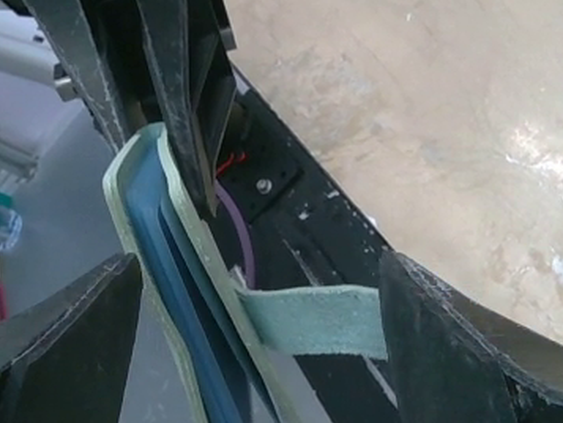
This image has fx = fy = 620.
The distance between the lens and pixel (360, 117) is 528 millimeters.
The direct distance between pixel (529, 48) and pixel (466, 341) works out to 419 millimeters.
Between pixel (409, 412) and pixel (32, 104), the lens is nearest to pixel (409, 412).
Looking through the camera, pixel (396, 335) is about 134 millimeters away.
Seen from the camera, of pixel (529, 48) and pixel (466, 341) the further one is pixel (529, 48).
